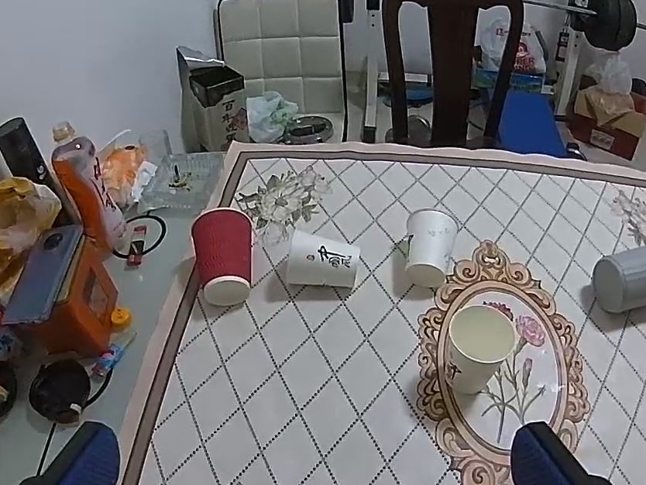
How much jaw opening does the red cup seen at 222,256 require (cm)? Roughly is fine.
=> 7 centimeters
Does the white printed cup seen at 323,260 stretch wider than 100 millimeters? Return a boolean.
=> False
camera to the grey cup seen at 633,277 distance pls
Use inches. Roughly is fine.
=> 20 inches
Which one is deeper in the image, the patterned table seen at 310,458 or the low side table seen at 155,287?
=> The low side table
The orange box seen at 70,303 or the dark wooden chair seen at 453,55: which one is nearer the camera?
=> The orange box
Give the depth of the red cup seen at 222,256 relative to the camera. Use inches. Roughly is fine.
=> 23 inches
